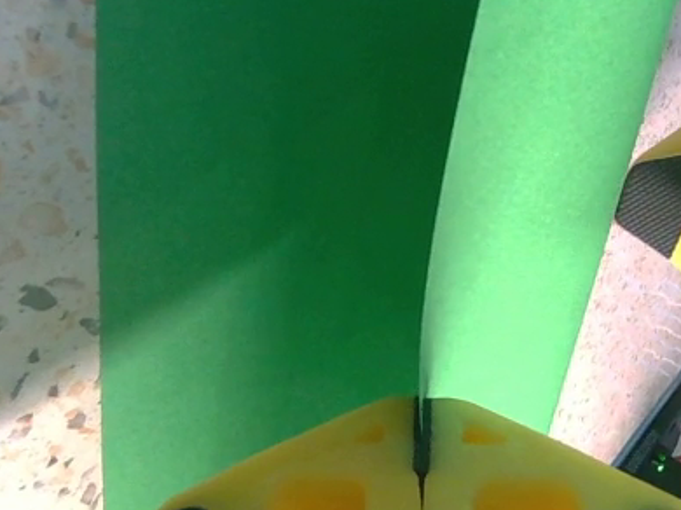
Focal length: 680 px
Input: Should the arm shift up or down, in the image from its camera, to be aimed at the sheet @ <292, 28>?
Output: up
Input: Where does the sheet @ <292, 28> sit, left or right, with respect to the gripper?
Output: left
